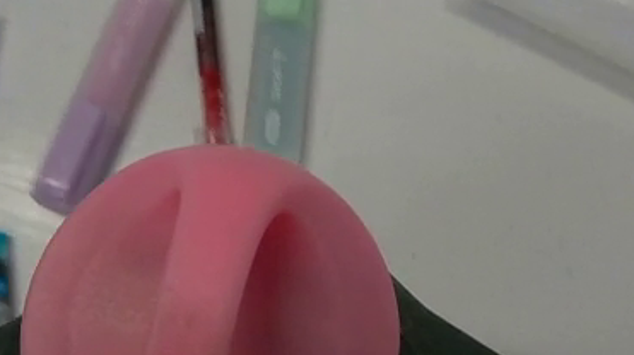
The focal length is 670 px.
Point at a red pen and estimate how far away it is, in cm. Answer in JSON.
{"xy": [214, 103], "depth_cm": 27.7}
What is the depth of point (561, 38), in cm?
27.4
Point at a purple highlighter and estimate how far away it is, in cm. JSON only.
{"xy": [89, 137], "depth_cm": 27.0}
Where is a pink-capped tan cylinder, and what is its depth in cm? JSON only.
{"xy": [211, 320], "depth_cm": 7.2}
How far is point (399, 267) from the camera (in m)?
0.261
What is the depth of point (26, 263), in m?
0.275
